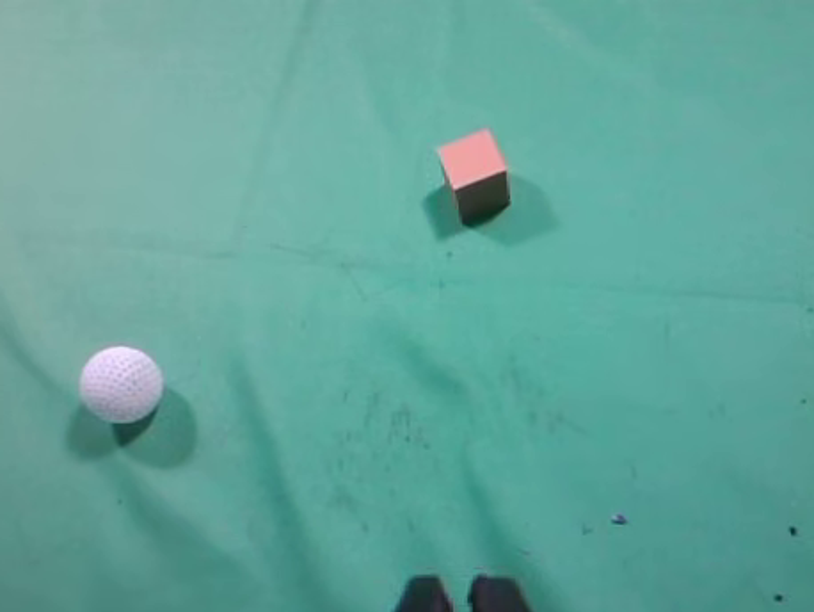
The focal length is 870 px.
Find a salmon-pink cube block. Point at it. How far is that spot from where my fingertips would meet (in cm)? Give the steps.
Where the fingertips would meet: at (454, 577), depth ≈ 12.1 cm
Salmon-pink cube block: at (471, 159), depth ≈ 47.4 cm
Ahead = object depth − fingertip depth = 47.4 − 12.1 = 35.3 cm
Right of the fingertips ≈ 0.6 cm
Down from the fingertips ≈ -15.3 cm
Straight-line distance = √(ahead² + right² + down²) = √(35.3² + 0.6² + (-15.3)²) = 38.5 cm
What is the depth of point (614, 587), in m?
0.389
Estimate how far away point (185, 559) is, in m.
0.426
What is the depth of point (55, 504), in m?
0.451
